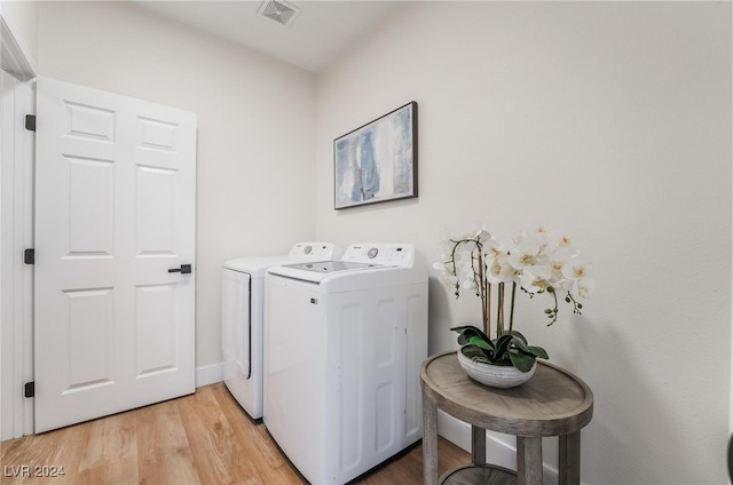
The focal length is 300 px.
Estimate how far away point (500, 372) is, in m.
0.911
